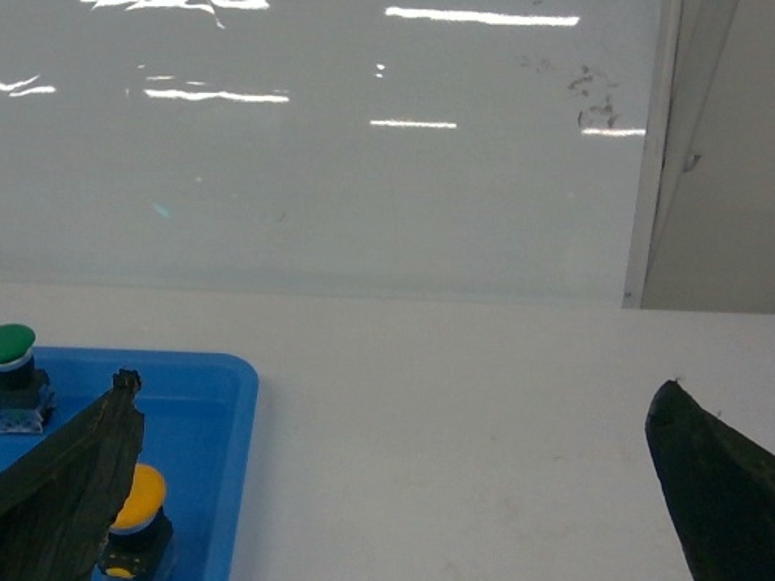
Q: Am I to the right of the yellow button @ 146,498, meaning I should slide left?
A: Yes.
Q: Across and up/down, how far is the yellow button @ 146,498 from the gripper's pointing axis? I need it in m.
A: Left 0.110 m; down 0.193 m.
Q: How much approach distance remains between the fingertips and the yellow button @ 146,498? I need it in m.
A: Around 0.140 m.
